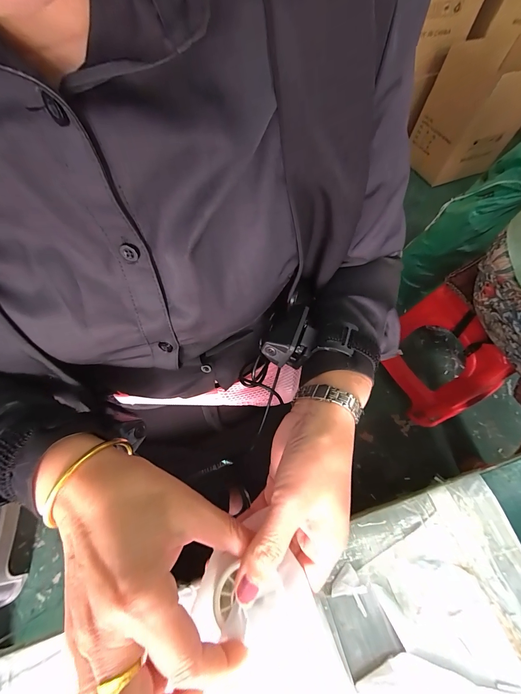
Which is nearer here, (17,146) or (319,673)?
(17,146)

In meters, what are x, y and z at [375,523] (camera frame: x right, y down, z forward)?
(0.105, 0.161, 0.260)

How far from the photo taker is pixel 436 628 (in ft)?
0.74

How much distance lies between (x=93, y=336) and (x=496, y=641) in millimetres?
380

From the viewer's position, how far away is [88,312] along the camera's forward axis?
180 mm

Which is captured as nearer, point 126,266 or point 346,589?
point 126,266

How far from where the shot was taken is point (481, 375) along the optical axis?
0.79 m

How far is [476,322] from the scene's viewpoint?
73.5 cm

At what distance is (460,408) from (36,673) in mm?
1110

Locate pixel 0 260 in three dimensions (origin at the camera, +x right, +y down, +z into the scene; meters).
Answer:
(-0.141, -0.047, 0.154)

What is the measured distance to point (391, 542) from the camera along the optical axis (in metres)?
0.25

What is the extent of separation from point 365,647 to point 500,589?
12.5 centimetres

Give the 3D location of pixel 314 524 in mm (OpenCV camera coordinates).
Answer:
(37, 122, 197)

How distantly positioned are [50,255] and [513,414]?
145.7 cm

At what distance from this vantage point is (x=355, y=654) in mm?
218

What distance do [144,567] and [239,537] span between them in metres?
0.06

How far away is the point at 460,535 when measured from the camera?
0.836 feet

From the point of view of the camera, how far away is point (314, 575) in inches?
7.91

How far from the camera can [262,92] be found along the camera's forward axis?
133 millimetres

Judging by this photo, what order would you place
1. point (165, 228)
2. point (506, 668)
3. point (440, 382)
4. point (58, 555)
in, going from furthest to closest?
point (440, 382) > point (58, 555) > point (506, 668) > point (165, 228)

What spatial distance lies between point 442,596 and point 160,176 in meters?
0.36

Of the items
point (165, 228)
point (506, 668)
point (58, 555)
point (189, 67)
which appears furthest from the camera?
point (58, 555)
